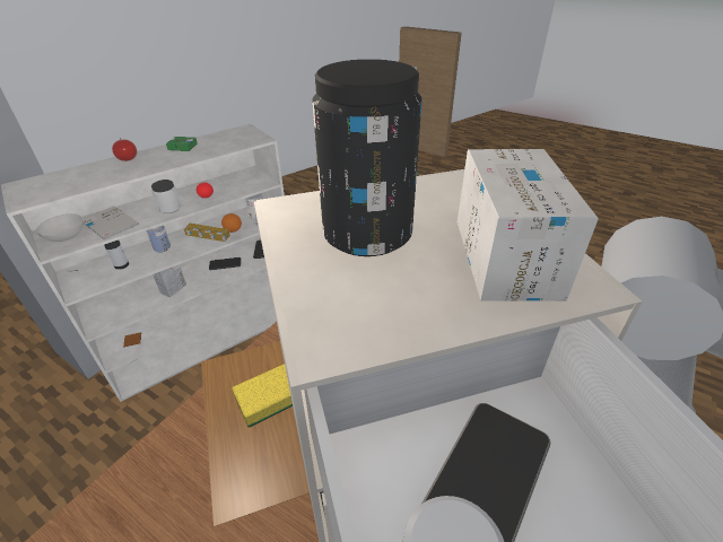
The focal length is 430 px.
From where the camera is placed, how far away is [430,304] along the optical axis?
0.344 meters

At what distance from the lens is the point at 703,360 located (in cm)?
203.1

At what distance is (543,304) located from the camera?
0.343m

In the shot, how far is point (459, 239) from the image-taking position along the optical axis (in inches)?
16.29

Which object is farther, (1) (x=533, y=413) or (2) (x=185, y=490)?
(2) (x=185, y=490)

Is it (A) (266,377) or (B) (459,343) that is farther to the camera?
(A) (266,377)

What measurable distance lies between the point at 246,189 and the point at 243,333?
772 millimetres

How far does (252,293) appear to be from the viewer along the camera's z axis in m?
2.147

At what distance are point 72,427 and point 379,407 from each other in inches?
75.54

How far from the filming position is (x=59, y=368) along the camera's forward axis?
6.705ft

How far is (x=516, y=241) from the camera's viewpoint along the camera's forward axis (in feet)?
1.015

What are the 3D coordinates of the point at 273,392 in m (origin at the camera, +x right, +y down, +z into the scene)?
(-0.157, 0.218, 0.777)

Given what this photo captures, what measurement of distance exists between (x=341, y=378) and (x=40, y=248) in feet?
5.307

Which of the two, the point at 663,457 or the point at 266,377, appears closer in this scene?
the point at 663,457

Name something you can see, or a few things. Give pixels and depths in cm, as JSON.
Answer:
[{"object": "sponge", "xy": [263, 395], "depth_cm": 77.1}, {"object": "box", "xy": [522, 225], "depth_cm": 30.1}, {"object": "jar", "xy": [367, 153], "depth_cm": 32.6}, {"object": "phone", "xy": [494, 466], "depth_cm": 38.0}]

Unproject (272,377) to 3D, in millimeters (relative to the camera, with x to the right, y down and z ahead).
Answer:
(-164, 197, 802)

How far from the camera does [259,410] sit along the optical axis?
0.749 meters

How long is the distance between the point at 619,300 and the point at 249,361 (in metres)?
0.703
